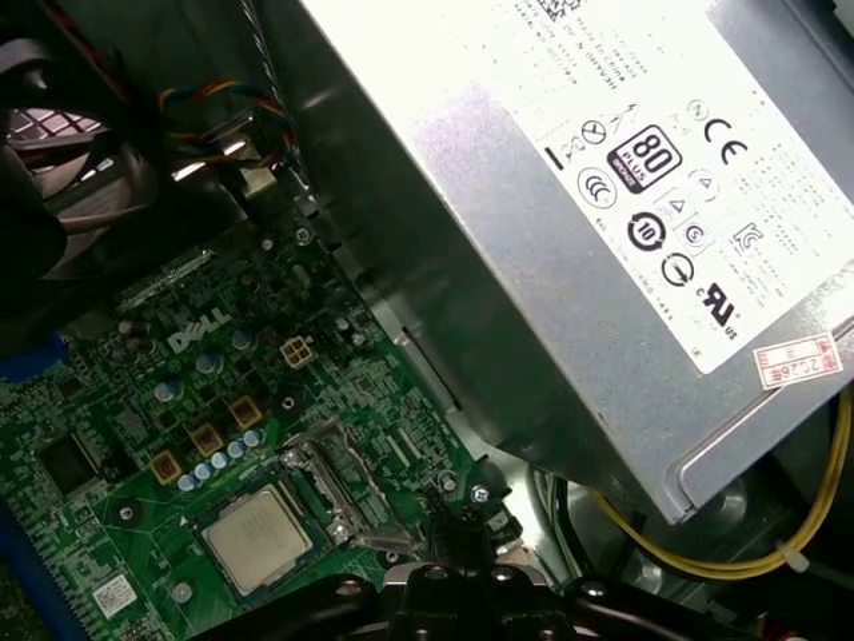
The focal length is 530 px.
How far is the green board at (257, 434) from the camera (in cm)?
20.4
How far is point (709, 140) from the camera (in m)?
0.09
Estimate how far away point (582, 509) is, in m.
0.23
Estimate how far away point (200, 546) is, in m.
0.21
